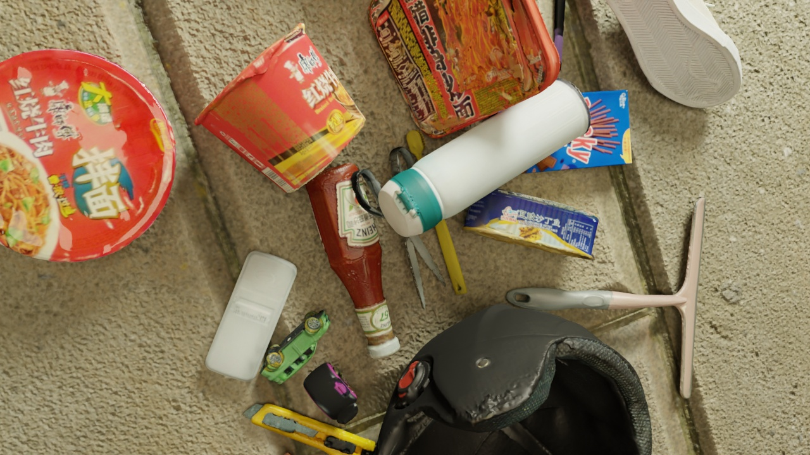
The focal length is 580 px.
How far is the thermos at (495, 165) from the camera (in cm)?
58.2
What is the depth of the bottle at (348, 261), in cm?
60.7
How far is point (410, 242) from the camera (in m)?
0.608
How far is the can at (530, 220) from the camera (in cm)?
63.2
